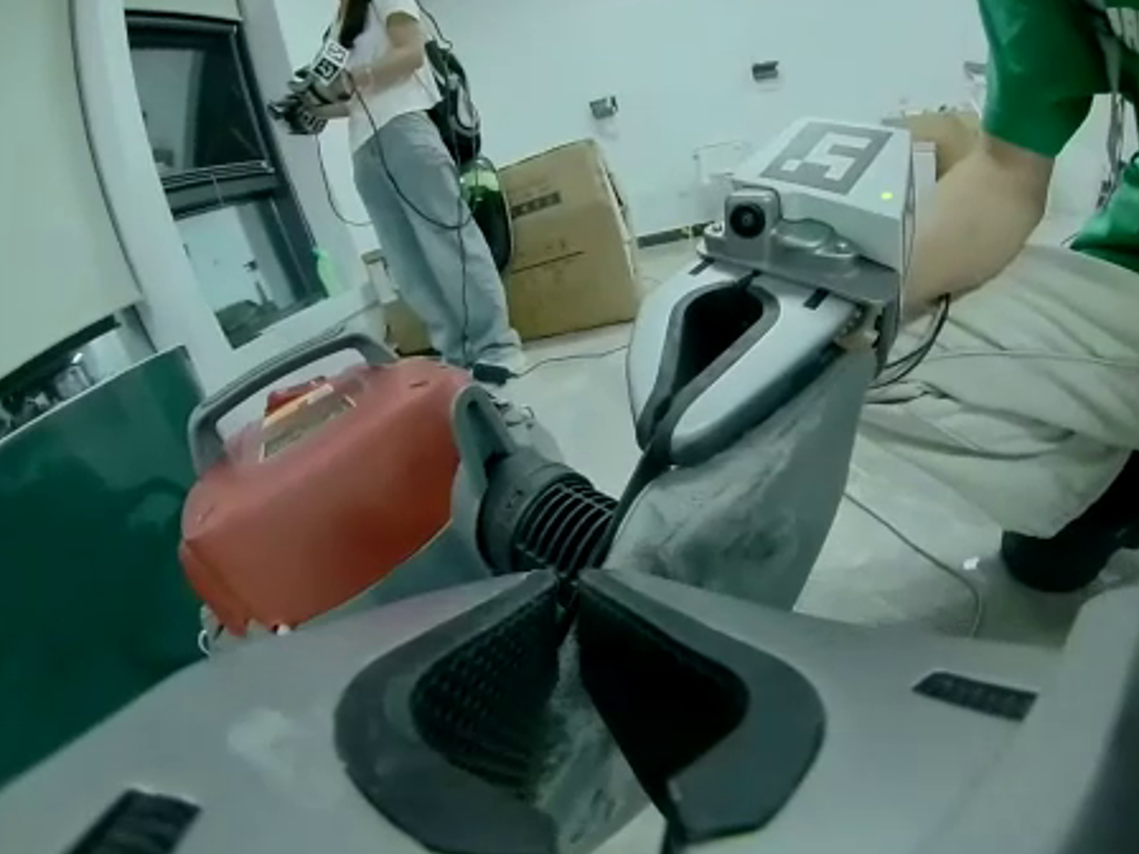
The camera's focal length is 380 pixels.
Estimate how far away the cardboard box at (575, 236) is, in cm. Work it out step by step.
True size ≈ 41.5 cm
Endpoints: (514, 248), (629, 227)
Apparent size = √((629 − 514)² + (248 − 227)²) = 117 px
Distance = focal length × true size ÷ apparent size = 380 × 41.5 ÷ 117 = 134.8 cm
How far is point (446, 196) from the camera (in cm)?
101.0
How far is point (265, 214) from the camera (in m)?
1.439
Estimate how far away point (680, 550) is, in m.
0.119
